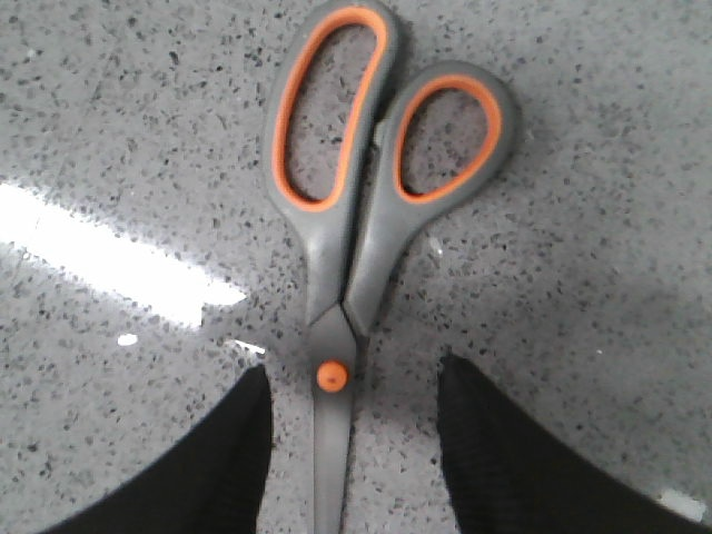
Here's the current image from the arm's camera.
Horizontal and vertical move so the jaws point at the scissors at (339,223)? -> Just 0.6 cm left and 2.0 cm up.
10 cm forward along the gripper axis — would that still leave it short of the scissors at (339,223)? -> no
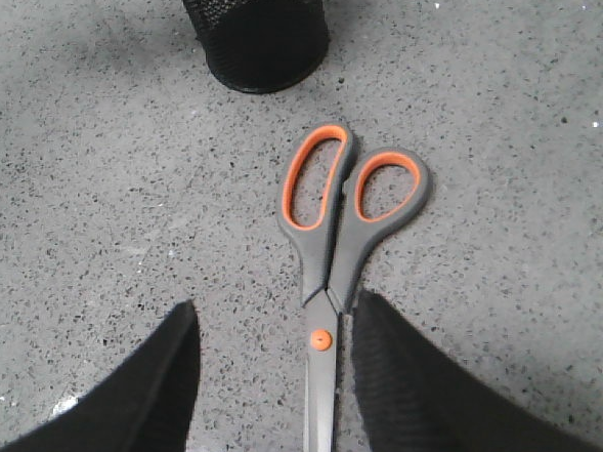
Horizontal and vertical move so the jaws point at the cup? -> Just 1.0 cm left and 6.6 cm up.
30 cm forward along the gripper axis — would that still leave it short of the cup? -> no
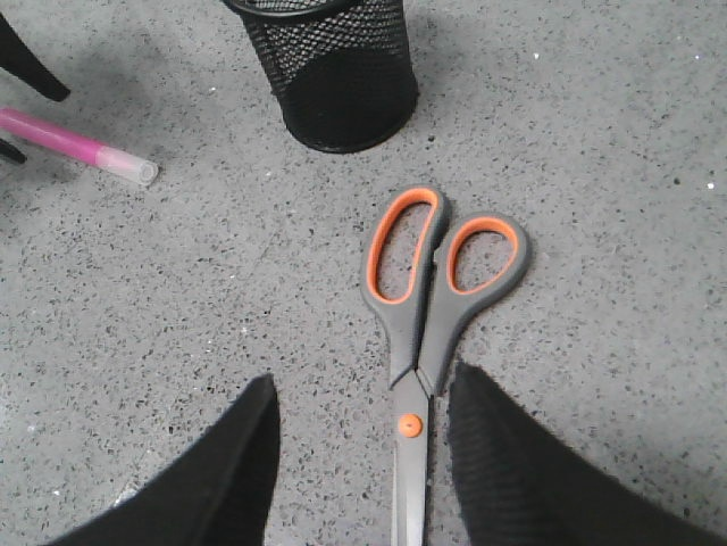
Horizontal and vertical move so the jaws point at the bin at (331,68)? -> Just 1.6 cm left and 6.3 cm up.
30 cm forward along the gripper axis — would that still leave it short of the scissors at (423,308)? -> no
